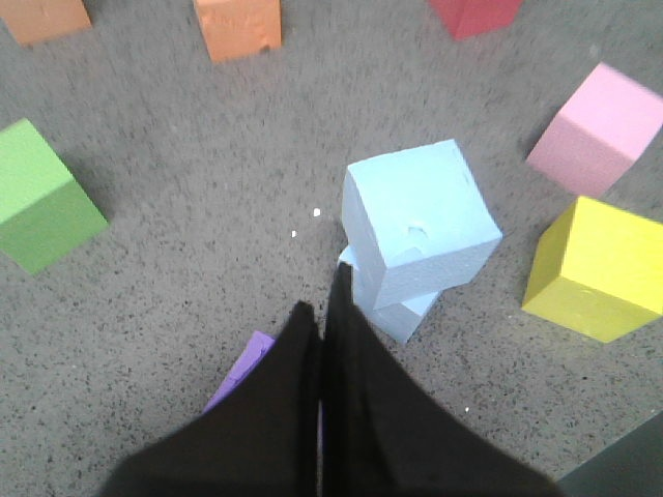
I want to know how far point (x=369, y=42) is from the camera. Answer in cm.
45.9 centimeters
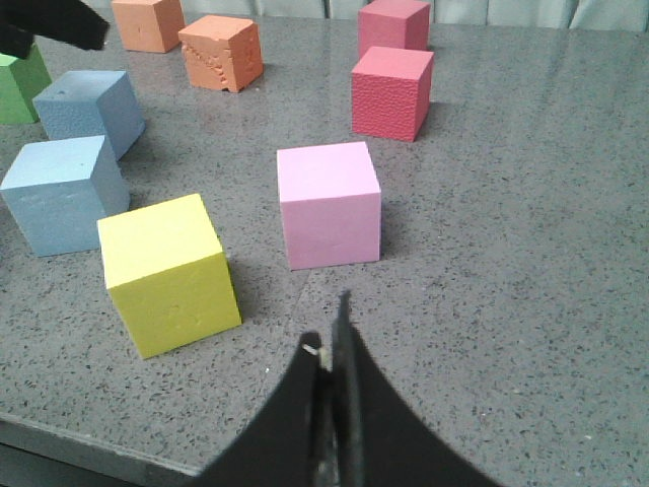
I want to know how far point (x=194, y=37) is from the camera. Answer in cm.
52.7 centimeters
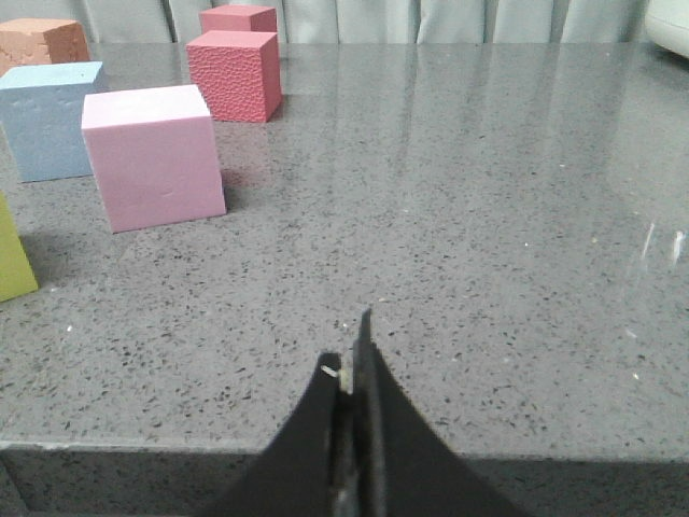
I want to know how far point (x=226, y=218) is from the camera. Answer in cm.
30.5 centimeters
